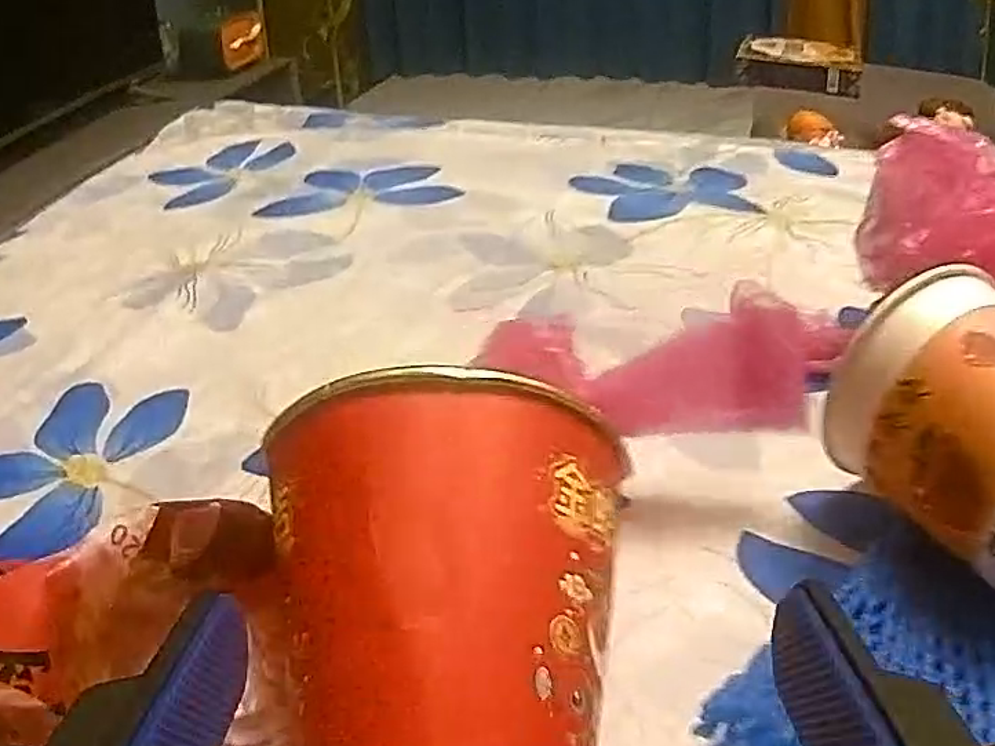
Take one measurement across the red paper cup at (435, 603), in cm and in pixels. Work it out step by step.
Real size ~ 5.4 cm
Endpoints: (291, 603), (609, 603)
Size in the image = 609 - 291 = 318 px
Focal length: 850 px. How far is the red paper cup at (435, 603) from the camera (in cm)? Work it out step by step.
Distance = focal length * real size / size in the image = 850 * 5.4 / 318 = 14.4 cm
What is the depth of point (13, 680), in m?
0.129
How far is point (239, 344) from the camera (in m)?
0.333
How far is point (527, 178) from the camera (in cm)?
46.8
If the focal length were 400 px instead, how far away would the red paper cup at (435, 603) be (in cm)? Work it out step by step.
Distance = focal length * real size / size in the image = 400 * 5.4 / 318 = 6.8 cm
